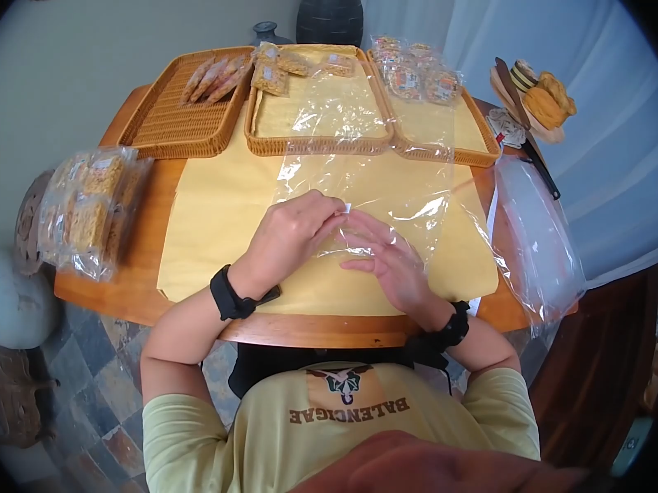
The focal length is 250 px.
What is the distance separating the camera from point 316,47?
1.524 ft

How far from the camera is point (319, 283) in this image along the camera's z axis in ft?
1.117

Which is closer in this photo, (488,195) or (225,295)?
(225,295)

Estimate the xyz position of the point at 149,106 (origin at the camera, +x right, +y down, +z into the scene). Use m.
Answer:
(-0.414, -0.325, 0.405)

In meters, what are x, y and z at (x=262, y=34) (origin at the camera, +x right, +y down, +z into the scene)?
(-0.317, -1.062, 0.894)

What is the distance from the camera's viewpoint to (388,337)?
326 mm

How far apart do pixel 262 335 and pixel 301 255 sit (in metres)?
0.146

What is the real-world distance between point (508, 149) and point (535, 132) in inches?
4.92

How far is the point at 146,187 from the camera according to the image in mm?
357

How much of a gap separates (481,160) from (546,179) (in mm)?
249

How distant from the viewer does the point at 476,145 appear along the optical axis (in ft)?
1.396

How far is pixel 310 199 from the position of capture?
240mm

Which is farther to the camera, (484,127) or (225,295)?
(484,127)

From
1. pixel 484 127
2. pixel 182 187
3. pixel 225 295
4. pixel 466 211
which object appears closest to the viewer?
pixel 225 295

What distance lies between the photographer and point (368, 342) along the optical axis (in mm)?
322

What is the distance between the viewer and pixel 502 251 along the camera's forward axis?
0.371 meters

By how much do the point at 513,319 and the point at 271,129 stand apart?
539mm

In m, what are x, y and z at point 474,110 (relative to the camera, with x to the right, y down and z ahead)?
(0.339, -0.308, 0.444)

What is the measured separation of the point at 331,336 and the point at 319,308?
0.042 metres

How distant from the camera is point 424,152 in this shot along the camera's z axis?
38.9cm

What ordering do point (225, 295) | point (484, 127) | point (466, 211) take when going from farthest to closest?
point (484, 127) > point (466, 211) > point (225, 295)

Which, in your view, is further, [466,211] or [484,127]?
[484,127]

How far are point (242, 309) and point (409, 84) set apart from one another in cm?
51.8
